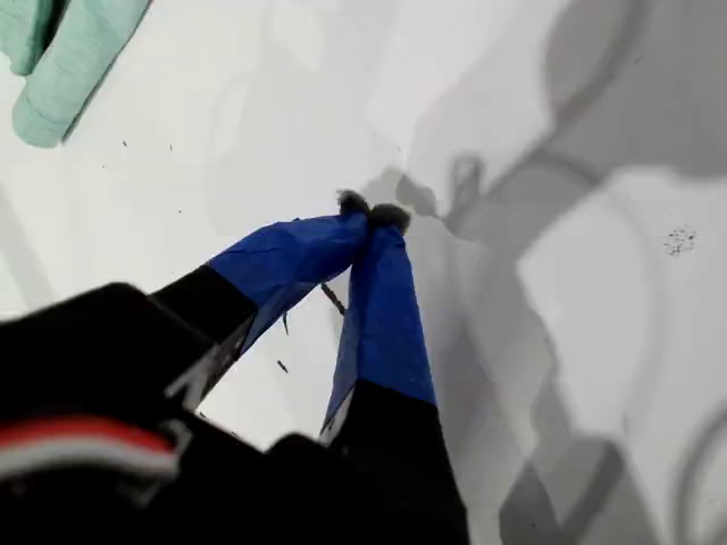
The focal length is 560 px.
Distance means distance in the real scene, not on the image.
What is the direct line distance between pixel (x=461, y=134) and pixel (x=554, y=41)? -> 1.1 inches.
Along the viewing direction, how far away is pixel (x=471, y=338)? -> 5.5 inches.
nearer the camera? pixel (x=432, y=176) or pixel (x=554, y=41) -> Pixel (x=554, y=41).
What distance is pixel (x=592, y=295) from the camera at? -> 4.8 inches.
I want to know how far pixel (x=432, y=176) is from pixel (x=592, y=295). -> 1.8 inches.
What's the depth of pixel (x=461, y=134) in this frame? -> 5.2 inches.
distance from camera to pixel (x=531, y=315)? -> 5.1 inches.
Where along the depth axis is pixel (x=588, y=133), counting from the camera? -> 4.6 inches.
